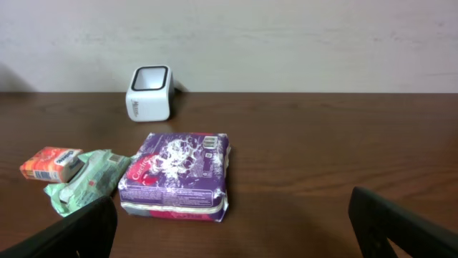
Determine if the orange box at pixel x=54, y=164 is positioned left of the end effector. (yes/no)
yes
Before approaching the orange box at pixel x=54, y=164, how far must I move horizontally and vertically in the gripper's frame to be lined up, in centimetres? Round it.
It's 25 centimetres left and 11 centimetres down.
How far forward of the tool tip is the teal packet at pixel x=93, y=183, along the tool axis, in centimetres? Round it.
About 16 centimetres, forward only.
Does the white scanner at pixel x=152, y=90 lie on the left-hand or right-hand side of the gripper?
Should be left.
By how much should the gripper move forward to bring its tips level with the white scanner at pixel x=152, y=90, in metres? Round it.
About 0.38 metres.
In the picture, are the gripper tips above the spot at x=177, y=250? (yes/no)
Yes.
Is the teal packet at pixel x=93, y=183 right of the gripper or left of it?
Looks like left.
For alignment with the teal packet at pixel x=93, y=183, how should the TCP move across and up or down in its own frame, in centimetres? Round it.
It's 17 centimetres left and 11 centimetres down.
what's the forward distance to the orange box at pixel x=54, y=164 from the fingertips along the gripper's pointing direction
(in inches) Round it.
8 inches forward.
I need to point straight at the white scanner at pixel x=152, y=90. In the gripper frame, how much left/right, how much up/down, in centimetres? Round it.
Shift 15 centimetres left and 5 centimetres down.
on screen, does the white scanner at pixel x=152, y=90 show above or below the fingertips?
The white scanner at pixel x=152, y=90 appears above the fingertips in the photo.
